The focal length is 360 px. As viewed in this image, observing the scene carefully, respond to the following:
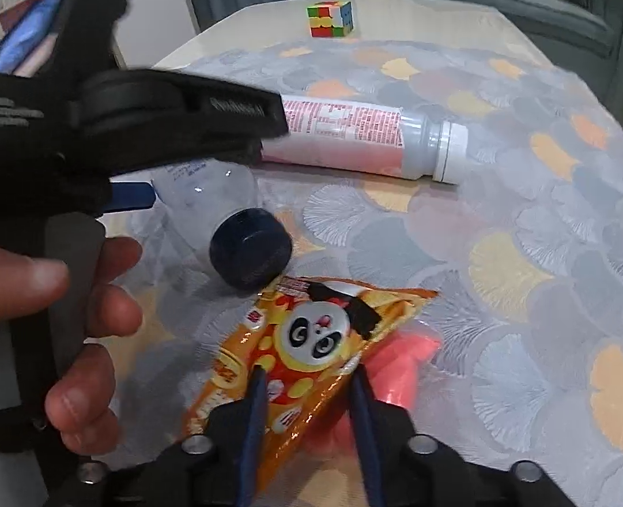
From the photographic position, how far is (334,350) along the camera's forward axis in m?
0.119

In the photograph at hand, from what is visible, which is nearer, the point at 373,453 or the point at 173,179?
the point at 373,453

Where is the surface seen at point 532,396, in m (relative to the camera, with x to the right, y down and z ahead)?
(0.099, 0.061, 0.127)

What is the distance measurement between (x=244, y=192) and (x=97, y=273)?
95mm

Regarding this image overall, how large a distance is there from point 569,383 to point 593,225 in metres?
0.121

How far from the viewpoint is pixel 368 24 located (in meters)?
0.523

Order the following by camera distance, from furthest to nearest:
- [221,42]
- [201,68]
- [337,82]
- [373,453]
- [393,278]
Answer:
1. [221,42]
2. [201,68]
3. [337,82]
4. [393,278]
5. [373,453]

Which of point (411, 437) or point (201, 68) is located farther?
point (201, 68)

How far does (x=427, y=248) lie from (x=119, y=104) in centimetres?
16.3

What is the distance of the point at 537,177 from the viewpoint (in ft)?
0.712

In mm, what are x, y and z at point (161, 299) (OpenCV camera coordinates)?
(-86, 25, 190)

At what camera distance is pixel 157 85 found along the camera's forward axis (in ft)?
0.273

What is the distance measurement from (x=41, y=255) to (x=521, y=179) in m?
0.268

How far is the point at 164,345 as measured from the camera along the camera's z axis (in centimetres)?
17.0

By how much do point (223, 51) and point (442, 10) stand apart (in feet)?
1.594

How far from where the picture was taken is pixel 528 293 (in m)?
0.161

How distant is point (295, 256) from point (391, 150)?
3.28 inches

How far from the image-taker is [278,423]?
0.112m

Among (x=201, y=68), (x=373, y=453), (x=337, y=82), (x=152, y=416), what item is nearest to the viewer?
(x=373, y=453)

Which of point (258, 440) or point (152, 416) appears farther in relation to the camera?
point (152, 416)

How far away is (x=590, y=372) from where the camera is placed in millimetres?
127

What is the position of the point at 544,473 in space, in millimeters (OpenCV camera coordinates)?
(56, 50, 58)

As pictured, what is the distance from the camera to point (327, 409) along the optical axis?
11.2 centimetres
